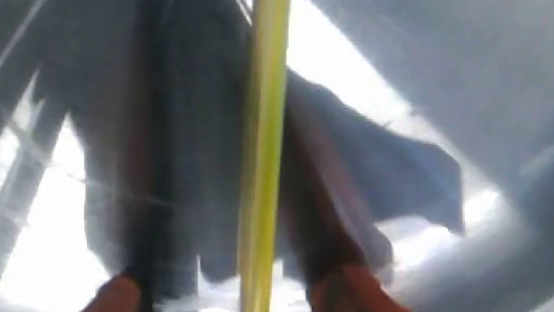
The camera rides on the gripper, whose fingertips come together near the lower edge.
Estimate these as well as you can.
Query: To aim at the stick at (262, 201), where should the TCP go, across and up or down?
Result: right by 0.2 inches / up by 1.1 inches
